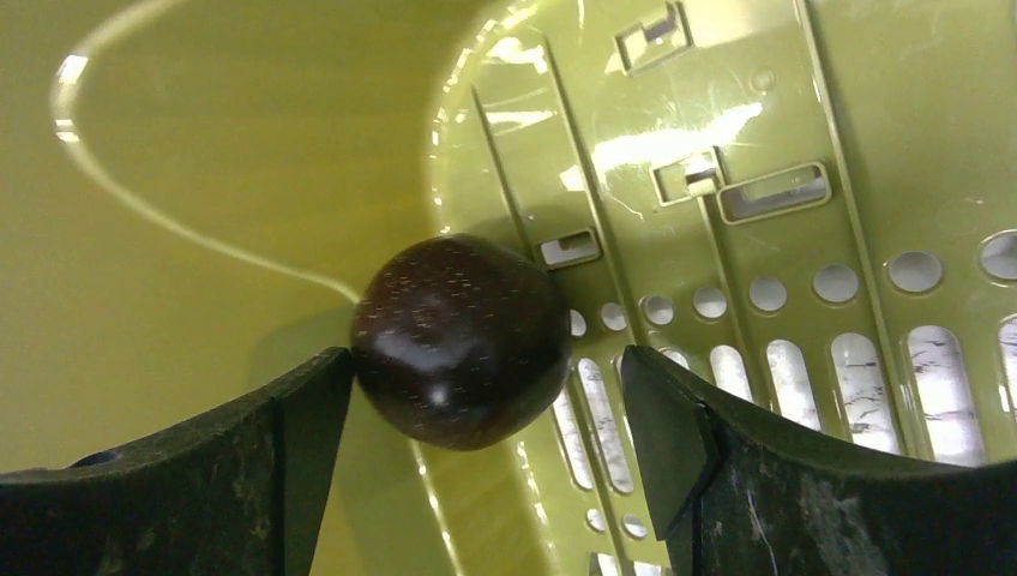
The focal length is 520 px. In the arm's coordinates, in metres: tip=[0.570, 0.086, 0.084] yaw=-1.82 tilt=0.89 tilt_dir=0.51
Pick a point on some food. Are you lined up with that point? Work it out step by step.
Food: pixel (461, 336)
Going straight down, the gripper lands at: (488, 355)
Offset right in the picture ≈ 0.004 m
Offset up in the picture ≈ 0.011 m
Picture right, in the arm's axes = (cos(yaw), sin(yaw)) = (cos(-1.82), sin(-1.82)) = (-0.247, -0.969)
Picture up, in the arm's axes = (-sin(yaw), cos(yaw)) = (0.969, -0.247)
Move = offset right × picture right + offset up × picture up = 0.004 × (-0.247, -0.969) + 0.011 × (0.969, -0.247) = (0.010, -0.007) m
Goal = tip + move = (0.570, 0.086) + (0.010, -0.007) = (0.580, 0.079) m
Length of the move = √(0.010² + (-0.007)²) = 0.012 m
Lined up (within 0.02 m)? 0.012 < 0.02, so yes
